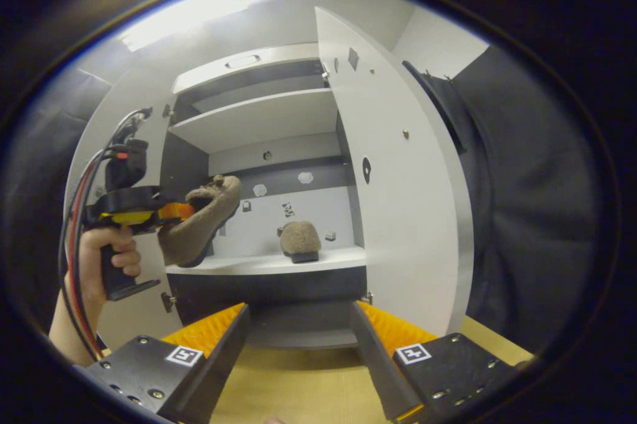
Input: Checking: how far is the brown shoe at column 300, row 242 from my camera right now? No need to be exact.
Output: About 0.36 m.
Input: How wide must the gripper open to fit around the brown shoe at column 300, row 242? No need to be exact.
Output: That'd be about 0.08 m.
